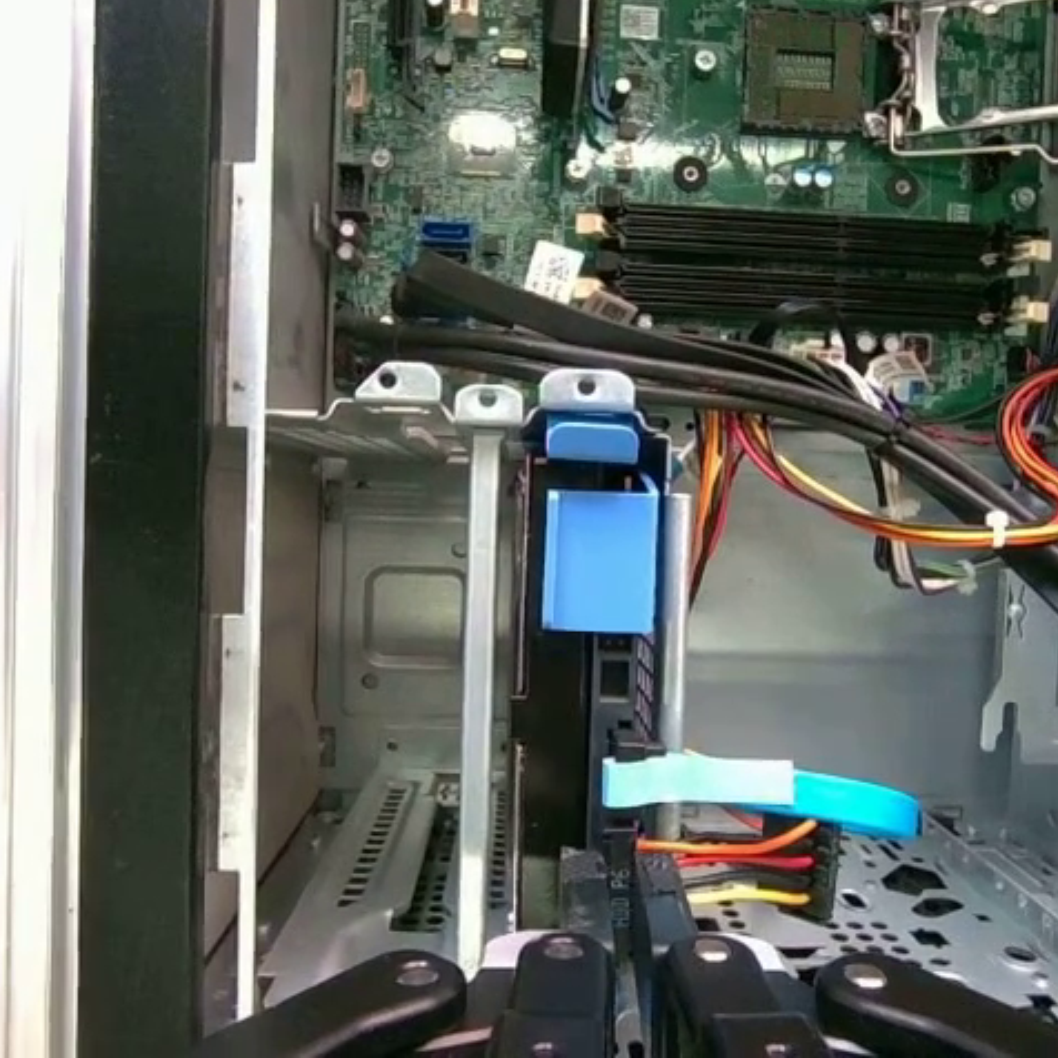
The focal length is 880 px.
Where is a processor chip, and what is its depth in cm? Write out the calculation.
Pixel: (801, 56)
Endpoints: (745, 69), (863, 74)
Apparent span = sqrt((863 - 745)**2 + (74 - 69)**2) = 118 px
Real span ~ 4.1 cm
Distance = focal length * real span / apparent span = 880 * 4.1 / 118 = 30.6 cm
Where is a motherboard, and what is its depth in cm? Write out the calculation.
Pixel: (692, 174)
Endpoints: (338, 148), (1037, 213)
Apparent span = sqrt((1037 - 338)**2 + (213 - 148)**2) = 702 px
Real span ~ 24.3 cm
Distance = focal length * real span / apparent span = 880 * 24.3 / 702 = 30.5 cm
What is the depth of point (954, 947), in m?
0.237
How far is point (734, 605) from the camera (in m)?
0.324
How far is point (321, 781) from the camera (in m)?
0.305
